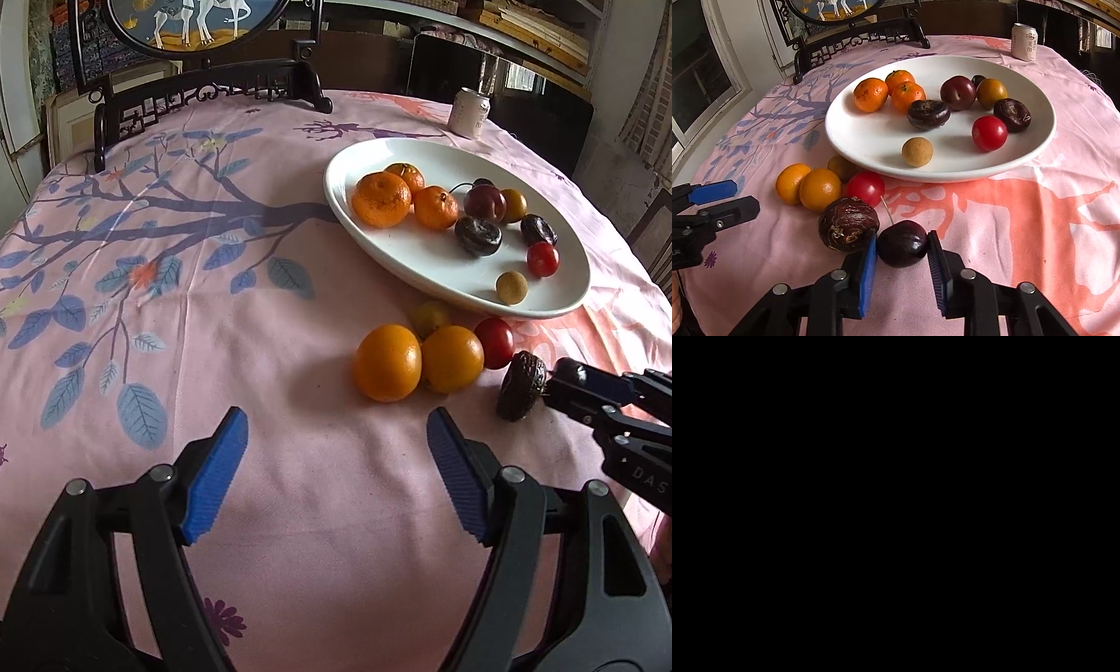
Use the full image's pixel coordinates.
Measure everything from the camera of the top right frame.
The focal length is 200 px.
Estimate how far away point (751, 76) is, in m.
0.893
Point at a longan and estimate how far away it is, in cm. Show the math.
Position in the image: (917, 151)
Edges: (902, 152), (933, 152)
Apparent span = 933 - 902 = 31 px
True span ≈ 2.6 cm
Depth = focal length × true span / apparent span = 200 × 2.6 / 31 = 16.8 cm
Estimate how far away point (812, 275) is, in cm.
12.7
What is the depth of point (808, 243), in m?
0.144
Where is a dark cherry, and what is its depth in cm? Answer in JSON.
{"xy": [903, 248], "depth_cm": 10.8}
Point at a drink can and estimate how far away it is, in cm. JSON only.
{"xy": [1023, 41], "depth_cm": 29.5}
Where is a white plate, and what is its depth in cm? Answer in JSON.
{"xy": [873, 143], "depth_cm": 19.5}
